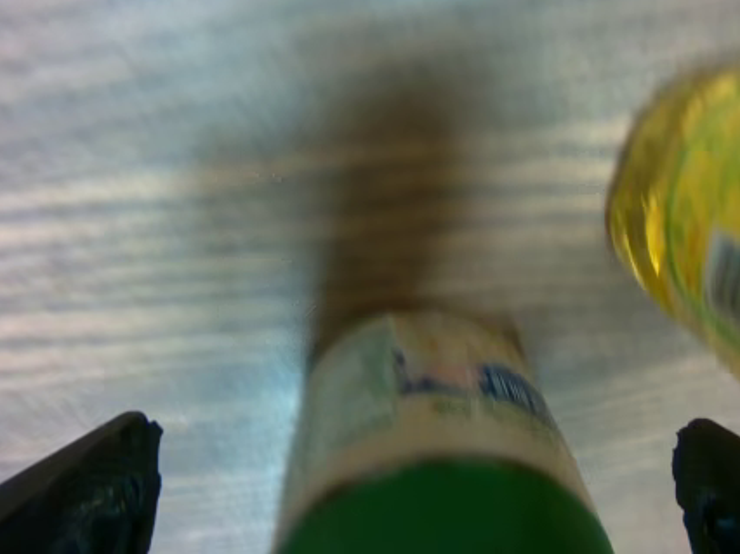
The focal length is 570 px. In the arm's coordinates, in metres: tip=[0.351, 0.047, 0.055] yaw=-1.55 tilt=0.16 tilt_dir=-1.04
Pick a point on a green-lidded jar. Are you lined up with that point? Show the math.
Green-lidded jar: pixel (431, 469)
Going straight down, the gripper lands at: (412, 342)
Error right in the picture: about 0.000 m
Error up in the picture: about -0.006 m
Picture right, in the arm's axes = (cos(yaw), sin(yaw)) = (cos(-1.55), sin(-1.55)) = (0.021, -1.000)
Picture up, in the arm's axes = (-sin(yaw), cos(yaw)) = (1.000, 0.021)
Move = error right * picture right + error up * picture up = 0.000 * (0.021, -1.000) + (-0.006) * (1.000, 0.021) = (-0.006, 0.000) m
Target = tip + move = (0.351, 0.047) + (-0.006, 0.000) = (0.345, 0.047) m
Length of the move = sqrt((-0.006)^2 + 0.000^2) = 0.006 m
Lined up (within 0.02 m)? 0.006 < 0.02, so yes
